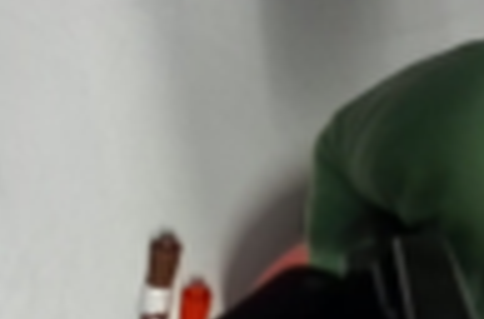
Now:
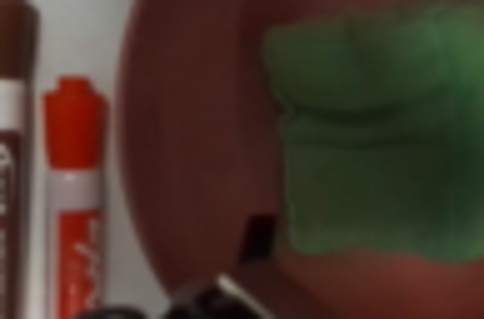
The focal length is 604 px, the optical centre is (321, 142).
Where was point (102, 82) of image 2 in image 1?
[209, 284]
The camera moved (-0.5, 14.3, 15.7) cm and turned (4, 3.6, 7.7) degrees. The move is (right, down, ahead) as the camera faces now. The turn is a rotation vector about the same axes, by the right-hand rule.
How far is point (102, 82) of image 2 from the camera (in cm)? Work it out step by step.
Same point in image 1: (209, 284)
Lens distortion: small
Without the rotation = (209, 284) rotated by (-4, -3.6, -7.7) degrees = (190, 348)
Parallax in y = 348 − 82 = 266 px
Pixels from centre = 348 − 142 = 206 px
Depth = (focal length × move down − pixels from centre × move ahead) / parallax = (604 × 14.3 − 206 × 15.7) / 266 = (8637.2 − 3234.2) / 266 = 5403 / 266 = 20.3 cm
